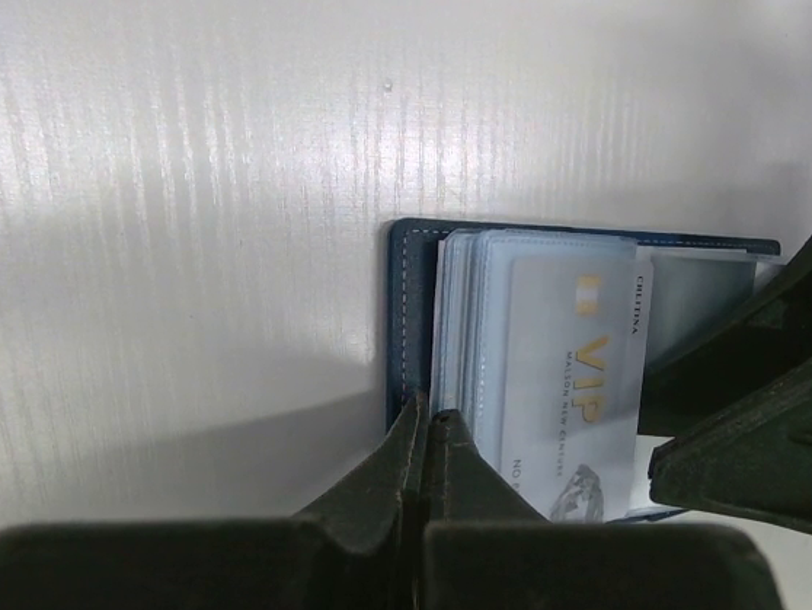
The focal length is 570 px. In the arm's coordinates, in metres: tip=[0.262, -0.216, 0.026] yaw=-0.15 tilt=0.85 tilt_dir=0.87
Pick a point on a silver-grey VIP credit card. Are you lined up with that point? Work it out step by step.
Silver-grey VIP credit card: at (579, 307)
Where the gripper would land, going straight down: (418, 410)
Gap right in the picture ≈ 0.044 m
Gap up in the picture ≈ 0.028 m
Picture right, in the arm's axes = (cos(yaw), sin(yaw)) = (cos(-0.15), sin(-0.15)) = (0.989, -0.149)
Picture up, in the arm's axes = (-sin(yaw), cos(yaw)) = (0.149, 0.989)
Move = gap right * picture right + gap up * picture up = 0.044 * (0.989, -0.149) + 0.028 * (0.149, 0.989) = (0.048, 0.021) m
New position = tip + move = (0.262, -0.216) + (0.048, 0.021) = (0.310, -0.195) m
Distance to move = sqrt(0.048^2 + 0.021^2) = 0.052 m
Lined up (within 0.02 m)? 0.052 >= 0.02, so no
